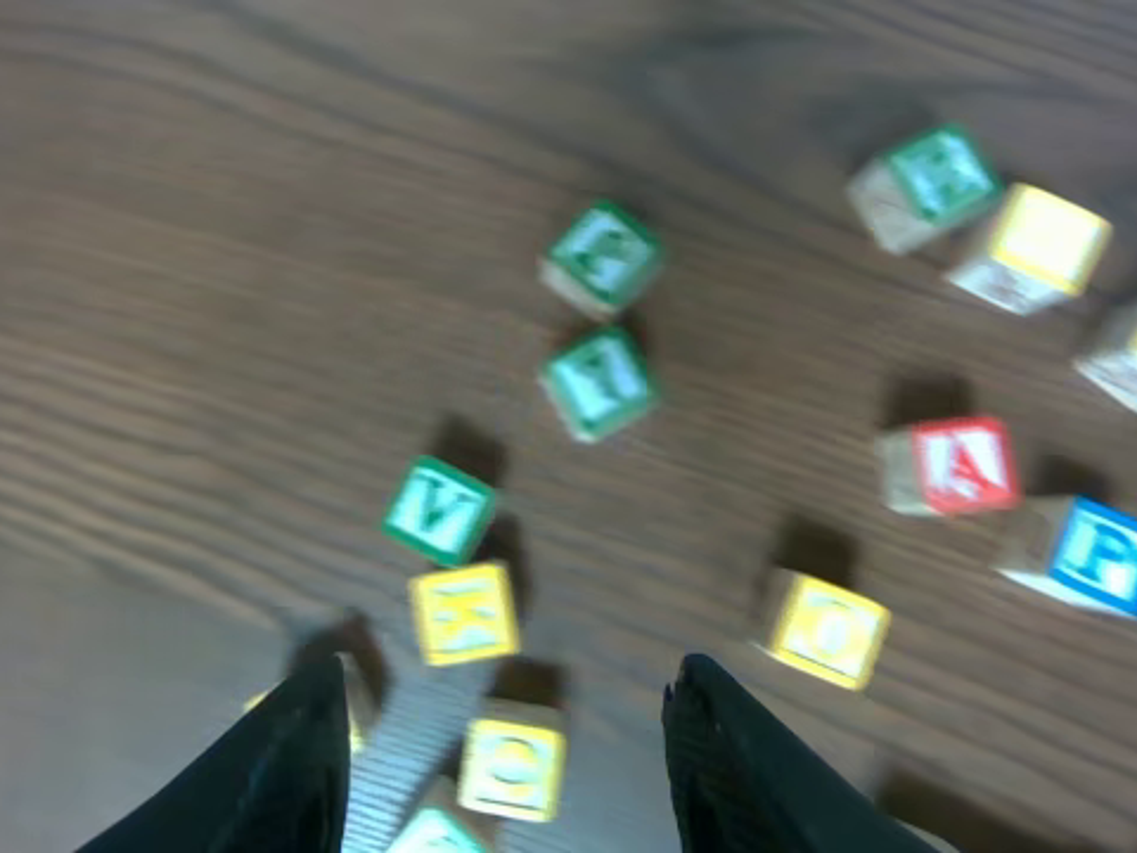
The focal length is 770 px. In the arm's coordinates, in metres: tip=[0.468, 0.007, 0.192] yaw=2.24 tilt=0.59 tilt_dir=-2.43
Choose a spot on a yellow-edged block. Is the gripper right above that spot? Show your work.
Yellow-edged block: at (460, 600)
Going straight down, the gripper lands at: (513, 593)
Offset right in the image ≈ -0.017 m
Offset up in the image ≈ -0.003 m
Image right, in the arm's axes = (cos(yaw), sin(yaw)) = (cos(2.24), sin(2.24)) = (-0.620, 0.784)
Image up, in the arm's axes = (-sin(yaw), cos(yaw)) = (-0.784, -0.620)
Move = offset right × image right + offset up × image up = -0.017 × (-0.620, 0.784) + (-0.003) × (-0.784, -0.620) = (0.013, -0.011) m
New position = tip + move = (0.468, 0.007) + (0.013, -0.011) = (0.481, -0.004) m
Length of the move = √(0.013² + (-0.011)²) = 0.017 m
Lined up (within 0.02 m)? 0.017 < 0.02, so yes
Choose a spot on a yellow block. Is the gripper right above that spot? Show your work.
Yellow block: at (830, 631)
Going straight down, the gripper lands at: (513, 593)
Offset right in the image ≈ 0.105 m
Offset up in the image ≈ -0.012 m
Image right, in the arm's axes = (cos(yaw), sin(yaw)) = (cos(2.24), sin(2.24)) = (-0.620, 0.784)
Image up, in the arm's axes = (-sin(yaw), cos(yaw)) = (-0.784, -0.620)
Move = offset right × image right + offset up × image up = 0.105 × (-0.620, 0.784) + (-0.012) × (-0.784, -0.620) = (-0.056, 0.090) m
New position = tip + move = (0.468, 0.007) + (-0.056, 0.090) = (0.412, 0.097) m
Length of the move = √((-0.056)² + 0.090²) = 0.106 m
Lined up (within 0.02 m)? 0.106 ≥ 0.02, so no
